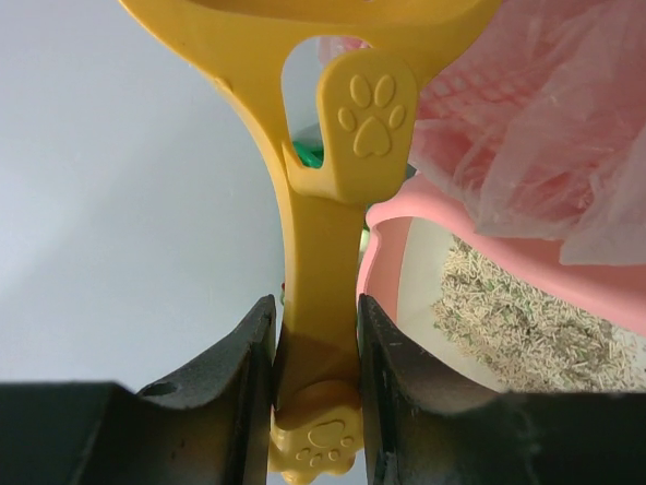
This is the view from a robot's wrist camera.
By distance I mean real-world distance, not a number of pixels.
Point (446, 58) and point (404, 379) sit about 7 cm from each other.
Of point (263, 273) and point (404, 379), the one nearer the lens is point (404, 379).
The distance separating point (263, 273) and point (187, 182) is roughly 25 cm.
